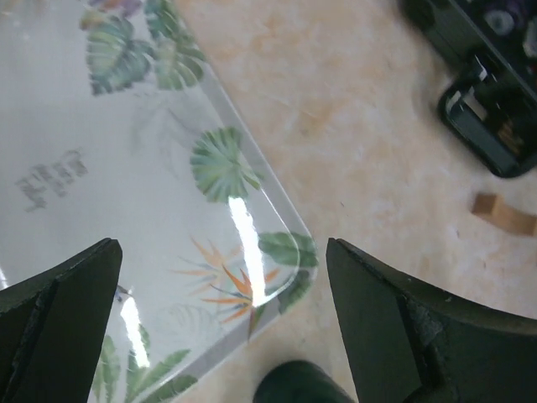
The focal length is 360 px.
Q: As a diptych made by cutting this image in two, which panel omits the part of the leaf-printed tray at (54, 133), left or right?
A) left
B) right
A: B) right
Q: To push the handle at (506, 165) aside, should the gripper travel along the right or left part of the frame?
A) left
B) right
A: B) right
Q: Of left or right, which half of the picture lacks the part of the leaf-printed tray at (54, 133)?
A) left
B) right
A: B) right
